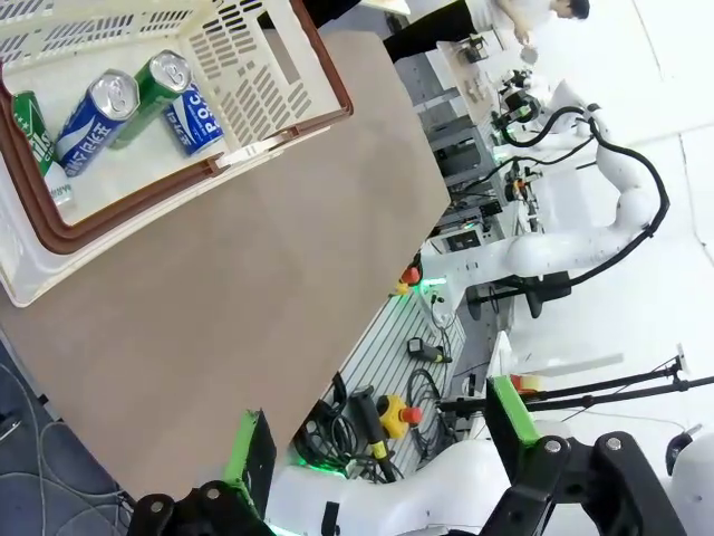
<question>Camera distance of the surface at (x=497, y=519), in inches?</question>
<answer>About 2.9 in.</answer>
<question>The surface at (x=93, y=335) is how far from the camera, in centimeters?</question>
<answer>About 35.3 cm.</answer>
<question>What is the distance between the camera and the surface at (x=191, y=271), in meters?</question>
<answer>About 0.473 m.</answer>
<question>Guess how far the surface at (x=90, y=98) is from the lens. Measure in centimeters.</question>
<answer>About 25.6 cm.</answer>
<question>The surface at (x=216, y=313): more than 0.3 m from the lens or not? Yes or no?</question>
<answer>Yes.</answer>
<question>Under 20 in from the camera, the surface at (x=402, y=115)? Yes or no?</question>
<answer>No.</answer>
